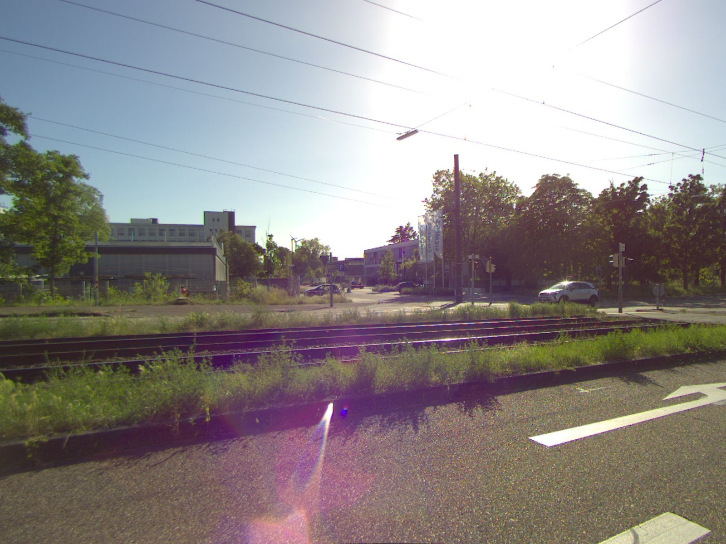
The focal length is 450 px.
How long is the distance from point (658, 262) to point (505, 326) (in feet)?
178

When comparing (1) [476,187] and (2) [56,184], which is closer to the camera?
(2) [56,184]

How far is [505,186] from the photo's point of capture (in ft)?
197

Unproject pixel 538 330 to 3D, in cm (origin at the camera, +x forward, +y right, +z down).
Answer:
(1188, 478, 153)

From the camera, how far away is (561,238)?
42.7 m

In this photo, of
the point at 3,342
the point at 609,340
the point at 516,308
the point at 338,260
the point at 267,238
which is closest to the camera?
the point at 609,340

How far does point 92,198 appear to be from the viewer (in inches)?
3262

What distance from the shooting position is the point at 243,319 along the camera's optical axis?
41.9ft

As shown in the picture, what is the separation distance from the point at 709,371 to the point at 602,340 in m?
1.63

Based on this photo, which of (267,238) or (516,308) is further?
(267,238)

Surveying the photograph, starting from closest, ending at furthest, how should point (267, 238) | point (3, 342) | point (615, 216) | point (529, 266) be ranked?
point (3, 342)
point (267, 238)
point (615, 216)
point (529, 266)

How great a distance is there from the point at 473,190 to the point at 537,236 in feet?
56.8

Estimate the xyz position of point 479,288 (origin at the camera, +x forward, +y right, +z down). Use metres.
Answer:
(54.31, 14.39, 1.93)

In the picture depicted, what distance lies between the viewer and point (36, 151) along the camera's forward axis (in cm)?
2162

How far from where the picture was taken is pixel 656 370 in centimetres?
698

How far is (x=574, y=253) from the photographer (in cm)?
4424

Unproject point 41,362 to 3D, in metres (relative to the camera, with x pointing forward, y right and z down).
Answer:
(7.42, -5.07, 1.39)

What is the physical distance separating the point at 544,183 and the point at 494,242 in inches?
536

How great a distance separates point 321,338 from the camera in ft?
35.0

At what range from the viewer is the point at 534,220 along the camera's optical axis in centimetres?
4562

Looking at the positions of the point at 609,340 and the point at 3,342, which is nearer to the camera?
the point at 609,340

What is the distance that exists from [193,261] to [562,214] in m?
37.5

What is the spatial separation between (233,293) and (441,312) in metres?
15.9
